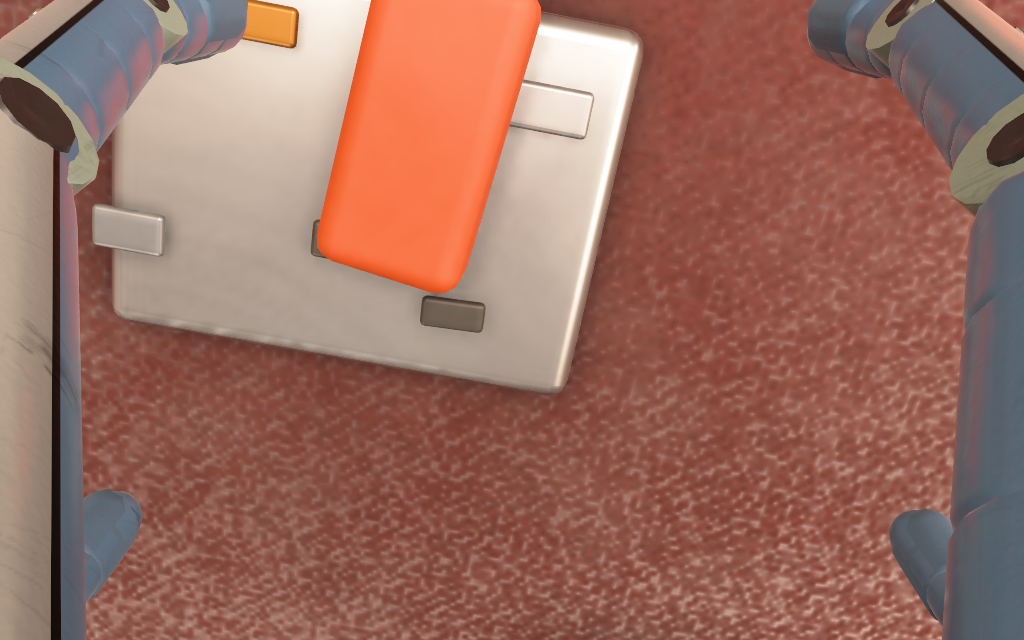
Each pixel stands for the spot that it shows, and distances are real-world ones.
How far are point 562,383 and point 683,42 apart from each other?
0.13 meters

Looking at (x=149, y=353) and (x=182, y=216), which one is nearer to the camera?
(x=182, y=216)

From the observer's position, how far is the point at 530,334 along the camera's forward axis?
303 mm

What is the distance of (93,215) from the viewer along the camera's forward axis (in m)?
0.29

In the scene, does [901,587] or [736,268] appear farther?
[901,587]

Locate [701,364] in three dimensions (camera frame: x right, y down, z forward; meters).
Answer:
(0.077, 0.018, 0.323)

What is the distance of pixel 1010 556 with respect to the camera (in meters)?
0.04

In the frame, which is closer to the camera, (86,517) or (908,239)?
(86,517)

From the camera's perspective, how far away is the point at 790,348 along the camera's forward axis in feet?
1.05

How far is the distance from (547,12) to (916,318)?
18.5cm

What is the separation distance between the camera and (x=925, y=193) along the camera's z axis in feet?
0.97

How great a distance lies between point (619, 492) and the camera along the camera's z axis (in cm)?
34.6

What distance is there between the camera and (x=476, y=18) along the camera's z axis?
0.23 meters

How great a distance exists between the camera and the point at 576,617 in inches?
14.60

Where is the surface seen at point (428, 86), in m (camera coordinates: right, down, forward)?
(-0.025, -0.070, 0.240)

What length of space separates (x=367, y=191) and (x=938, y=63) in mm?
187

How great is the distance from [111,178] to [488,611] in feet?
0.81

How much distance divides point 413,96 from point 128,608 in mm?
287

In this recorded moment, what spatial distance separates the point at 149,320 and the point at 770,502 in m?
0.27

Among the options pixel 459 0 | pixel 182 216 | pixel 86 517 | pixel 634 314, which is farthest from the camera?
pixel 634 314

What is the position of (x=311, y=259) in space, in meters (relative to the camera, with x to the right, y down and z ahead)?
(-0.074, -0.022, 0.295)

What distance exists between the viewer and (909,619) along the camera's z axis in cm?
36.6

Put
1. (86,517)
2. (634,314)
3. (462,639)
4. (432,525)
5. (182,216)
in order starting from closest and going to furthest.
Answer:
1. (86,517)
2. (182,216)
3. (634,314)
4. (432,525)
5. (462,639)
